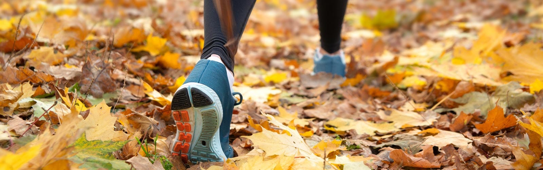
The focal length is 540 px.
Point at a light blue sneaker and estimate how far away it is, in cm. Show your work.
Location: (204, 114)
Endpoints: (199, 160), (208, 60)
Size in pixels = sqrt((208 - 199)^2 + (160 - 60)^2) = 100 px
True size ≈ 18.7 cm
Depth = focal length * true size / size in pixels = 540 * 18.7 / 100 = 101.0 cm
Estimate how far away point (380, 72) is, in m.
1.774
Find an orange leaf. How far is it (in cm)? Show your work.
Location: (496, 121)
Endpoints: (475, 127), (513, 116)
Size in pixels = sqrt((513 - 475)^2 + (127 - 116)^2) = 40 px
True size ≈ 8.6 cm
Depth = focal length * true size / size in pixels = 540 * 8.6 / 40 = 116.1 cm
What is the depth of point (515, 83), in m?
1.343
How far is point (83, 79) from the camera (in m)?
1.237
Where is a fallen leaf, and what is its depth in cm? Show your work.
Location: (498, 97)
Endpoints: (446, 110), (532, 95)
Size in pixels = sqrt((532 - 446)^2 + (110 - 95)^2) = 87 px
True size ≈ 21.5 cm
Depth = focal length * true size / size in pixels = 540 * 21.5 / 87 = 133.4 cm
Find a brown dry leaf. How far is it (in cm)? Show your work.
Location: (359, 126)
Endpoints: (325, 124), (399, 129)
Size in pixels = sqrt((399 - 325)^2 + (129 - 124)^2) = 74 px
True size ≈ 17.3 cm
Depth = focal length * true size / size in pixels = 540 * 17.3 / 74 = 126.2 cm
